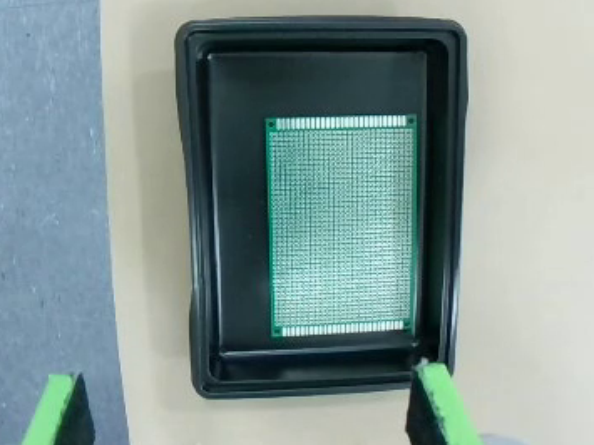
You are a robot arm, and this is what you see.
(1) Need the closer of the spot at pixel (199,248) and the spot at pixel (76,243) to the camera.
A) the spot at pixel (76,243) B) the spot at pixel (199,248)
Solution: B) the spot at pixel (199,248)
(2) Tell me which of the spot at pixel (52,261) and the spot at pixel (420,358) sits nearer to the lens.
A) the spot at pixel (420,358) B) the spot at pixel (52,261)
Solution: A) the spot at pixel (420,358)
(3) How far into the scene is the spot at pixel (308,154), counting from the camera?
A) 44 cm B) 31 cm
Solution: B) 31 cm
